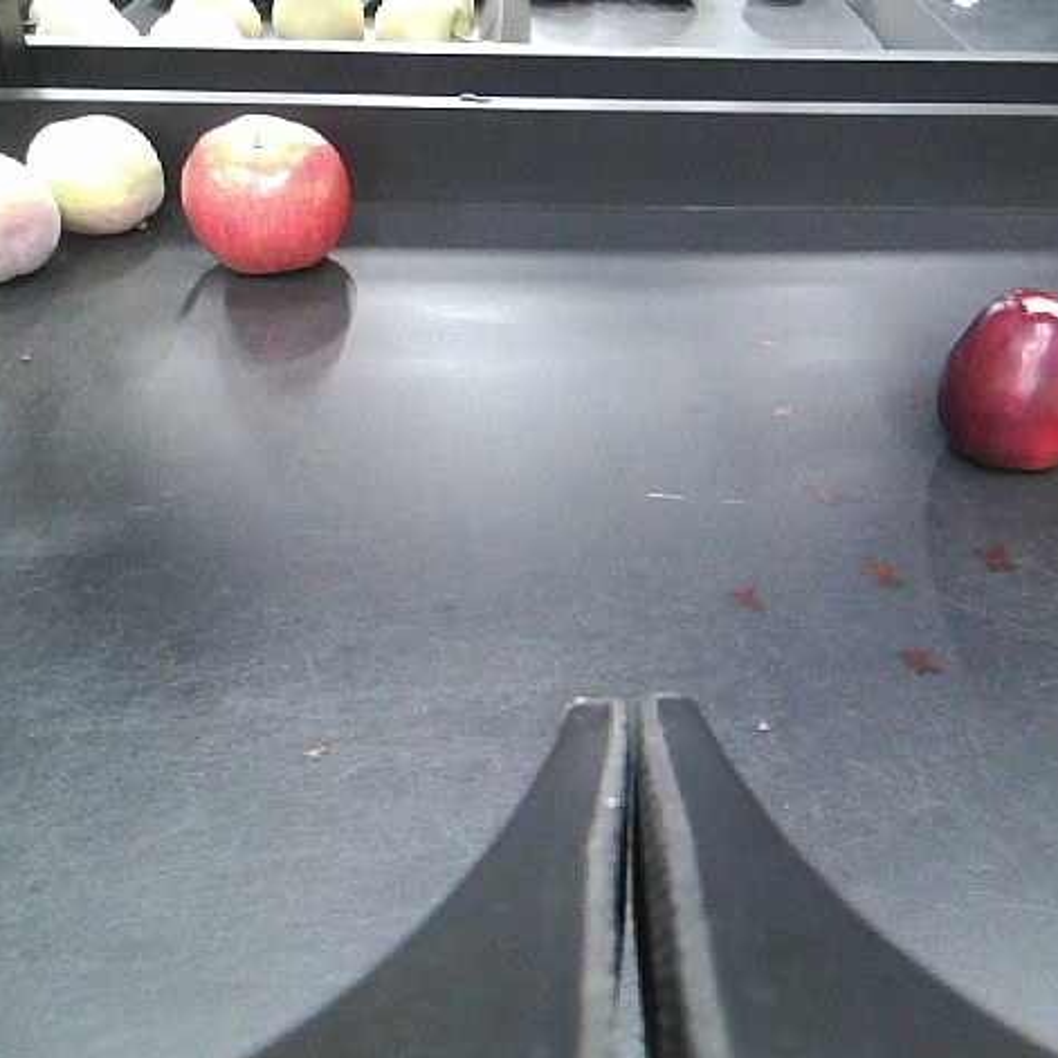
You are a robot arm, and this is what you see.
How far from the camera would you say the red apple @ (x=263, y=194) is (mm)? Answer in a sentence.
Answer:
Measured from the camera, the red apple @ (x=263, y=194) is 671 millimeters away.
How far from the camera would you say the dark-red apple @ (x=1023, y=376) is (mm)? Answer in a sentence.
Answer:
Measured from the camera, the dark-red apple @ (x=1023, y=376) is 522 millimeters away.
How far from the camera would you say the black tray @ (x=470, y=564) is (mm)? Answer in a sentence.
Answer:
Measured from the camera, the black tray @ (x=470, y=564) is 492 millimeters away.
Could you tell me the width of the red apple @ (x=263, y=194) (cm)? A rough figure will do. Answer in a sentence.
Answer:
The width of the red apple @ (x=263, y=194) is 10 centimeters.
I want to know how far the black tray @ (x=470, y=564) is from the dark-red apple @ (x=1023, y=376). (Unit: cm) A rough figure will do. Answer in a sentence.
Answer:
The distance separating the black tray @ (x=470, y=564) and the dark-red apple @ (x=1023, y=376) is roughly 27 centimeters.
